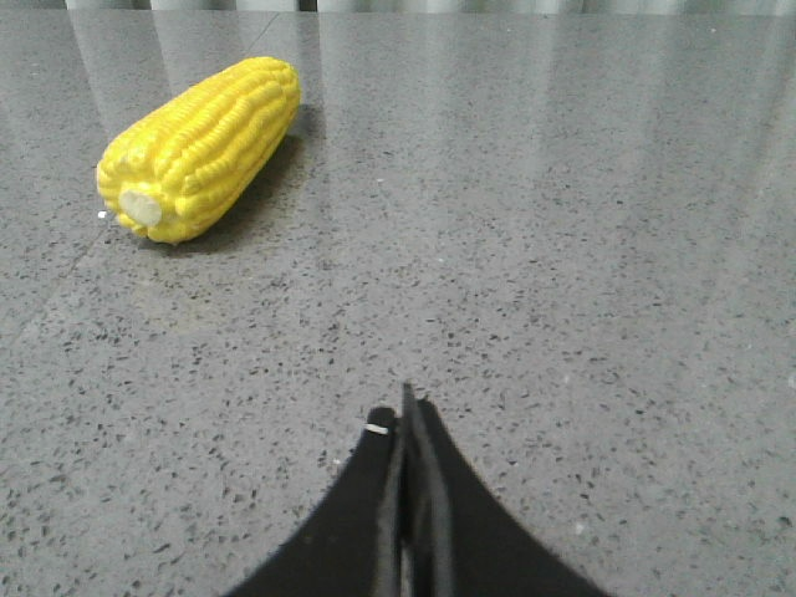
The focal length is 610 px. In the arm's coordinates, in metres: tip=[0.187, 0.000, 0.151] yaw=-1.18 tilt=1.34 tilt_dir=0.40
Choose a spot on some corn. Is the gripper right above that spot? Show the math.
Corn: pixel (178, 168)
Going straight down, the gripper lands at: (416, 585)
Offset right in the image ≈ -0.086 m
Offset up in the image ≈ 0.141 m
Image right, in the arm's axes = (cos(yaw), sin(yaw)) = (cos(-1.18), sin(-1.18)) = (0.381, -0.925)
Image up, in the arm's axes = (-sin(yaw), cos(yaw)) = (0.925, 0.381)
Move = offset right × image right + offset up × image up = -0.086 × (0.381, -0.925) + 0.141 × (0.925, 0.381) = (0.098, 0.133) m
Target = tip + move = (0.187, 0.000) + (0.098, 0.133) = (0.285, 0.133) m
Distance to move = √(0.098² + 0.133²) = 0.165 m
Lined up (within 0.02 m)? 0.165 ≥ 0.02, so no
